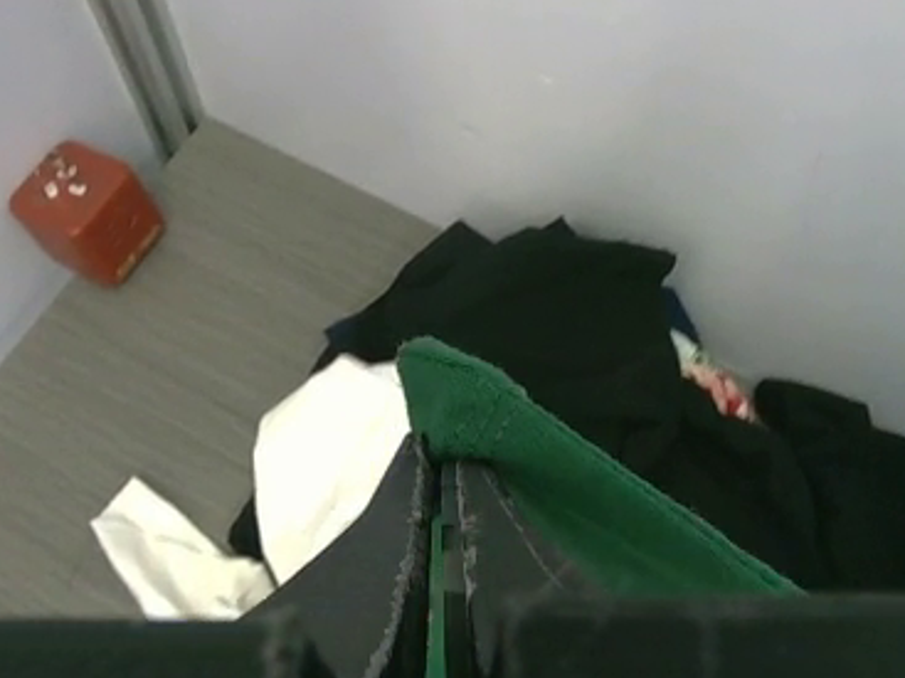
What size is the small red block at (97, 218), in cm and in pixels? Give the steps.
Real size ≈ 7.6 cm
Edge pixels: (38, 165), (141, 257)
Size in the image = √((141 − 38)² + (257 − 165)²) = 138 px
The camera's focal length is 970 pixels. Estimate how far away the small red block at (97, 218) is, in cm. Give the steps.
Distance from the camera = focal length × real size ÷ size in the image = 970 × 7.6 ÷ 138 = 53.4 cm
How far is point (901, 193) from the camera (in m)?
0.385
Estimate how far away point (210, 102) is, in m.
0.621
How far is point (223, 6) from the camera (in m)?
0.520
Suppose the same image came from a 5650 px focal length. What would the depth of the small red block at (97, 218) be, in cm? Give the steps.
Distance from the camera = focal length × real size ÷ size in the image = 5650 × 7.6 ÷ 138 = 311.2 cm
